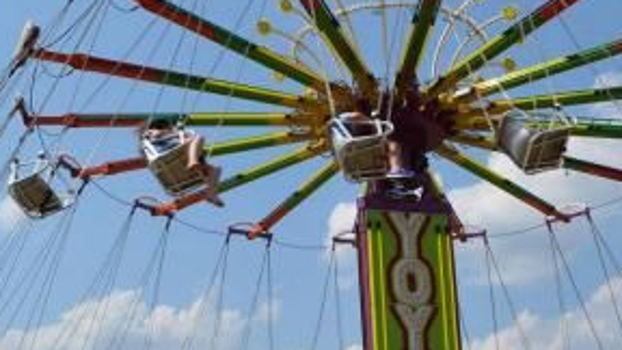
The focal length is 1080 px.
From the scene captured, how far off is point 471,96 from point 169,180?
669cm

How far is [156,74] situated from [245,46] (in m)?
1.56

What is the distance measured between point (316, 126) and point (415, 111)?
2033 mm

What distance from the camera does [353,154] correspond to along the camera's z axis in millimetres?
13770

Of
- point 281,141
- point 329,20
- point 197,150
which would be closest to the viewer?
point 197,150

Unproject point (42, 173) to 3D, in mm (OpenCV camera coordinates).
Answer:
(-3660, -7, 14976)

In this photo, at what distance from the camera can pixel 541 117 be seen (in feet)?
46.7

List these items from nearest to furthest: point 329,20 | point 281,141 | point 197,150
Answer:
point 197,150 → point 329,20 → point 281,141

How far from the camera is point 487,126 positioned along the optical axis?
1883 centimetres

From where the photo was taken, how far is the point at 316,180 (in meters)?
20.9

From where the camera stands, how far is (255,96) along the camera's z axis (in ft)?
60.7

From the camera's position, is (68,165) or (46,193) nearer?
(46,193)

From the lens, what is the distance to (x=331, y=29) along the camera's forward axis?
16706 mm

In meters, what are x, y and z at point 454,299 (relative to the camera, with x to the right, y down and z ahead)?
(2.29, 1.97, 17.09)

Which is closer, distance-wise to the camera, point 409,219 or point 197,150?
point 197,150

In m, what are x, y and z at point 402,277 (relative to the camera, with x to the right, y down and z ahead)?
(1.44, 1.60, 16.84)

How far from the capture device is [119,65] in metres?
17.5

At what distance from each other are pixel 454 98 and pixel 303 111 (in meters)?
2.61

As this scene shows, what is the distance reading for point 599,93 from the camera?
18.4 m

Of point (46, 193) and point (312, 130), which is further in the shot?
point (312, 130)

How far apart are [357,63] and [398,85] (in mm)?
854

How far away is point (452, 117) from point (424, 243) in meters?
2.50

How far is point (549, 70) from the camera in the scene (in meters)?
18.3
